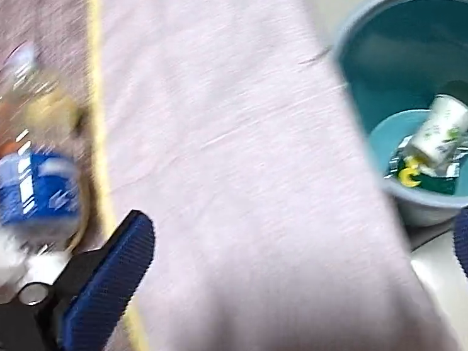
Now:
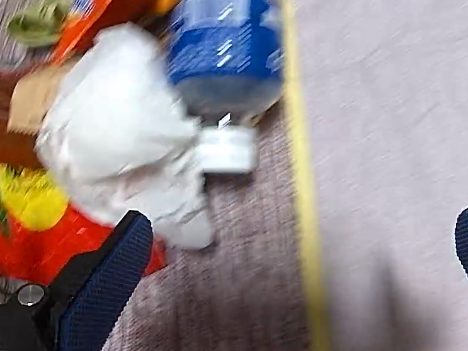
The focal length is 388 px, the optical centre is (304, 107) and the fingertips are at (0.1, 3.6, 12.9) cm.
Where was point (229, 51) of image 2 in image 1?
[24, 201]
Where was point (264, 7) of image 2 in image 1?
[43, 159]
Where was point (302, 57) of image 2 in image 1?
[110, 174]
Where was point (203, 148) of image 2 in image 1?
[31, 271]
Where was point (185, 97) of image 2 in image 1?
[16, 235]
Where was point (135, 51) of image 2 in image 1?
out of view
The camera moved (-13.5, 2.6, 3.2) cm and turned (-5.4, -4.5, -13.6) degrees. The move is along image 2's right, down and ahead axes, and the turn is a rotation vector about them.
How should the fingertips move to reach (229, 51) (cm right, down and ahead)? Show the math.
In image 1: (24, 201)
Lens distortion: too large to triangulate
Depth ≈ 17.8 cm
Right of the camera = (x - centre x) * depth / focal length = (229 - 304) * 17.8 / 388 = -3.4 cm
Down from the camera = (y - centre y) * depth / focal length = (51 - 107) * 17.8 / 388 = -2.6 cm
Offset = (right, down, depth) - fingertips = (-3.4, -2.6, 17.8) - (0.1, 3.6, 12.9) = (-3.5, -6.2, 4.9) cm
Between the fingers? no
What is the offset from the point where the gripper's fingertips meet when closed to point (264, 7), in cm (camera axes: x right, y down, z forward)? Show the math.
In image 1: (43, 159)
Lens distortion: too large to triangulate
Depth ≈ 19.3 cm
Right of the camera = (x - centre x) * depth / focal length = (264 - 304) * 19.3 / 388 = -2.0 cm
Down from the camera = (y - centre y) * depth / focal length = (7 - 107) * 19.3 / 388 = -5.0 cm
Offset = (right, down, depth) - fingertips = (-2.0, -5.0, 19.3) - (0.1, 3.6, 12.9) = (-2.1, -8.6, 6.4) cm
Between the fingers? no
